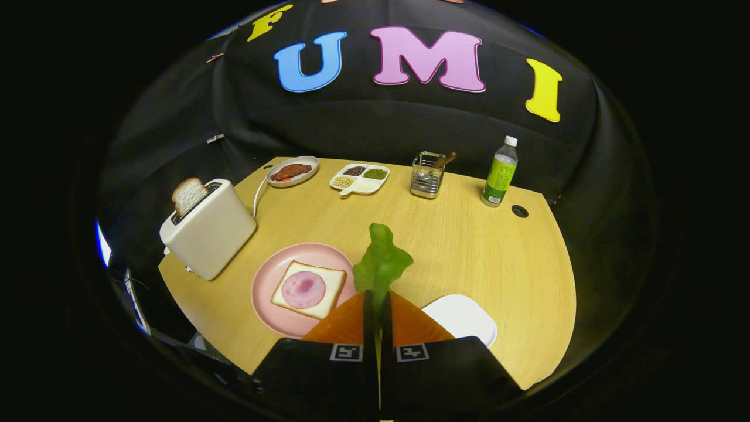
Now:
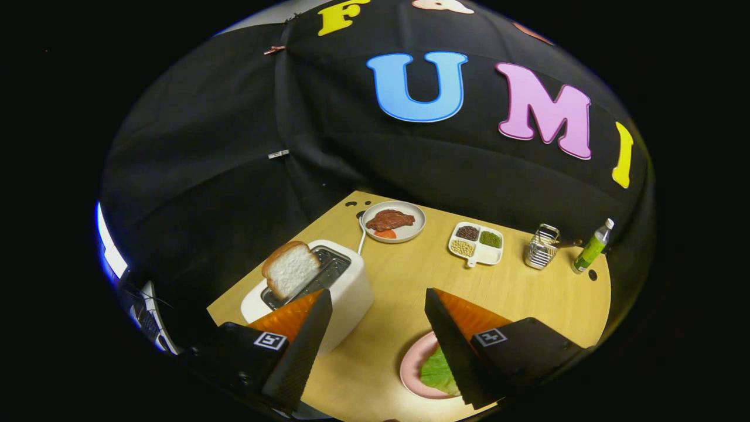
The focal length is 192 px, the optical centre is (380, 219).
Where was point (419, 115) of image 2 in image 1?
[309, 85]
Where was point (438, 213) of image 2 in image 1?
[336, 161]
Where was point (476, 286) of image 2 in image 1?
[347, 213]
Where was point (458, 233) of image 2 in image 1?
[345, 172]
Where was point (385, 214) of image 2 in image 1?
[287, 167]
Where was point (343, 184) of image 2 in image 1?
[269, 154]
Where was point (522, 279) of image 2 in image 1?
[403, 207]
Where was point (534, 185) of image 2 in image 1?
[423, 123]
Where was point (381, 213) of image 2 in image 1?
[285, 167]
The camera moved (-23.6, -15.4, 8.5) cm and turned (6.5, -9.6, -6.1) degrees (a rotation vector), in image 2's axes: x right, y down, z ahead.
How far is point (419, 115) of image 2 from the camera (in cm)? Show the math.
In image 1: (309, 85)
Lens distortion: too large to triangulate
Estimated depth ≈ 51.8 cm
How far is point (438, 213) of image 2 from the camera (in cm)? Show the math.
In image 1: (336, 161)
Lens distortion: too large to triangulate
Estimated depth ≈ 67.4 cm
